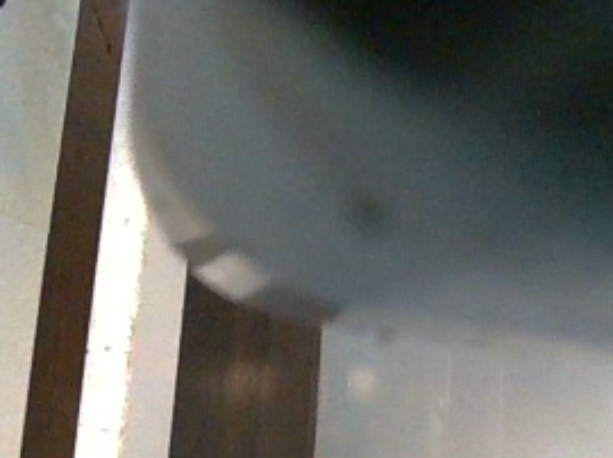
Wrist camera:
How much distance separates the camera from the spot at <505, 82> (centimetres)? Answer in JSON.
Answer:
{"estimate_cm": 11.7}
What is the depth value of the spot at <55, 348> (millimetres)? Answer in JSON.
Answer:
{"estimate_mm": 143}
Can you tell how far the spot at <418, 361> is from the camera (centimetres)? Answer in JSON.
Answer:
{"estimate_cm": 27.4}
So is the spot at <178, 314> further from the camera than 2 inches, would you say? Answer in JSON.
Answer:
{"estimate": true}
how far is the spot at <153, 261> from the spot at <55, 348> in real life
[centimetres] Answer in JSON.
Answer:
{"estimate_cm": 3.5}
